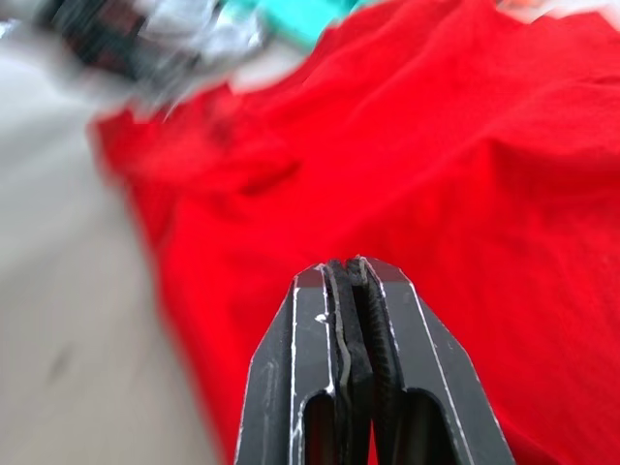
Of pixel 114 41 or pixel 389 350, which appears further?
pixel 114 41

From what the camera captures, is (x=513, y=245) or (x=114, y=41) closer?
(x=513, y=245)

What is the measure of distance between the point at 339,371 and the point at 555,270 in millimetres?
115

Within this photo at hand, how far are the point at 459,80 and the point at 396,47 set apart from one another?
0.056 metres

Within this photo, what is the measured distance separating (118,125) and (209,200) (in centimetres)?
12.2

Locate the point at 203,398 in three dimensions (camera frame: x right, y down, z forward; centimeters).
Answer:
(-3.8, 6.0, 13.4)

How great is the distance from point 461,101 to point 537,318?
0.458ft

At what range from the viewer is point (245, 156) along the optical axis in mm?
225

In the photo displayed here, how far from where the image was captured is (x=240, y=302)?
0.505 ft

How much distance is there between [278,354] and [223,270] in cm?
11.0

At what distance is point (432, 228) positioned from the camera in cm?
16.2

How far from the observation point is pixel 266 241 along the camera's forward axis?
0.175 meters

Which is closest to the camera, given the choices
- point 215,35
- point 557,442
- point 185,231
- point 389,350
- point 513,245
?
point 389,350

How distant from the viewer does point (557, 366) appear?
0.115 m

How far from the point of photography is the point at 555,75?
0.736 ft

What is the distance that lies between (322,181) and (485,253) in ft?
0.286

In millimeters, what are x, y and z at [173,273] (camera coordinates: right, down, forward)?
(-61, 20, 171)

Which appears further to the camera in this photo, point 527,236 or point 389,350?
point 527,236

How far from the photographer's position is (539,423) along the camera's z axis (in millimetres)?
106

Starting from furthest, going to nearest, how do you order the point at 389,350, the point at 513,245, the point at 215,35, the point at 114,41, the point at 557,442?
the point at 215,35 > the point at 114,41 > the point at 513,245 > the point at 557,442 > the point at 389,350

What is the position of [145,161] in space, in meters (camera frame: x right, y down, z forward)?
(-0.105, -0.044, 0.241)

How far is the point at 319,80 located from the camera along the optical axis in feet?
0.857

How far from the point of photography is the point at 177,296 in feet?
0.530
